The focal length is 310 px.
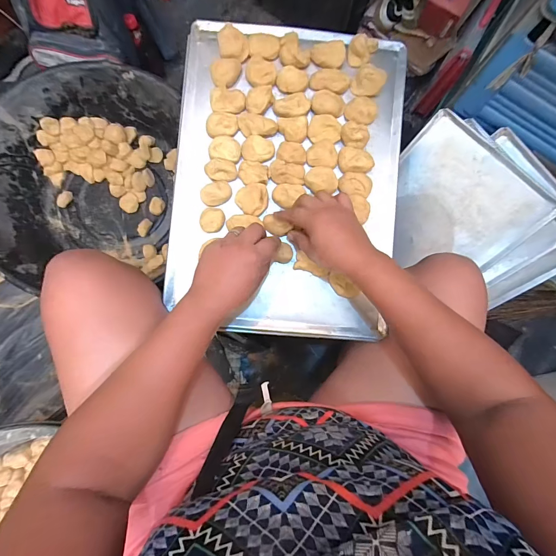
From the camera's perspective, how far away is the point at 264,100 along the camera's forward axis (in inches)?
17.92

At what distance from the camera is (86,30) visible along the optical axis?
2.418ft

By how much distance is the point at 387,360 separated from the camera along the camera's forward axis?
45.0cm

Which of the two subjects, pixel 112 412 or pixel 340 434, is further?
pixel 340 434

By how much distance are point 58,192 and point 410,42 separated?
1.03 metres

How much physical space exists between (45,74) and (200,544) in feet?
3.12

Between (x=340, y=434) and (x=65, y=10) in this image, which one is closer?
(x=340, y=434)

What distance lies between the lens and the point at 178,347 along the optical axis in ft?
1.09

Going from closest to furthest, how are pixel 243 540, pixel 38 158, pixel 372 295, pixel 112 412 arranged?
pixel 243 540, pixel 112 412, pixel 372 295, pixel 38 158

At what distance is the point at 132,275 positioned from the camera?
417 millimetres

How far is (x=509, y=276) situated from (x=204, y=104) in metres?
0.75

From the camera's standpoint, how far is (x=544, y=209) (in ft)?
2.17

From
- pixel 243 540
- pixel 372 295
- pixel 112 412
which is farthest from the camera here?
pixel 372 295

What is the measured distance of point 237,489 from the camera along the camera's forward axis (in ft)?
0.82

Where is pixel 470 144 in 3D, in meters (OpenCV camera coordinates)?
(0.419, -0.292, 0.680)

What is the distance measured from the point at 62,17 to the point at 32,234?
50.4 centimetres

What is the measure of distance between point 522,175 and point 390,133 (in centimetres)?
39.5

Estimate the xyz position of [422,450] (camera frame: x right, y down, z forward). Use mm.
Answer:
(180, 215, 389)

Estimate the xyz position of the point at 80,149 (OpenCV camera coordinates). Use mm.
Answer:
(-509, -330, 804)

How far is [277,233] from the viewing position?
0.45 metres

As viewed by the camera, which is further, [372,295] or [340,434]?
[372,295]

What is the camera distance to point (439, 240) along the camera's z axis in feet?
2.52

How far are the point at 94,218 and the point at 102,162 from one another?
0.489 ft
